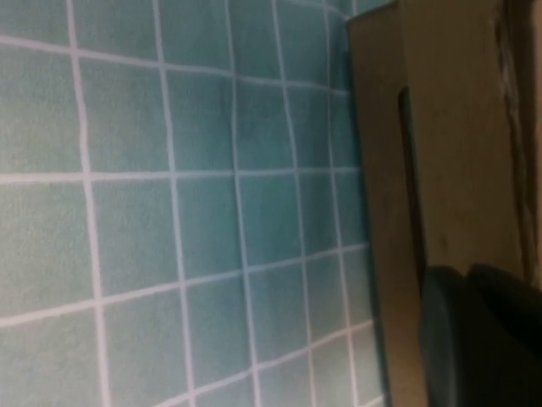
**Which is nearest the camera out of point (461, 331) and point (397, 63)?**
Point (461, 331).

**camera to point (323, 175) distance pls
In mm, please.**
341 millimetres.

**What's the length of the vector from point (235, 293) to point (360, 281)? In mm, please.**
120 millimetres.

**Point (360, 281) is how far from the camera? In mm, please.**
362 millimetres.

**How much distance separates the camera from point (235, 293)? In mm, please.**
276 millimetres.

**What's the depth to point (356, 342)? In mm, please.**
349 millimetres.

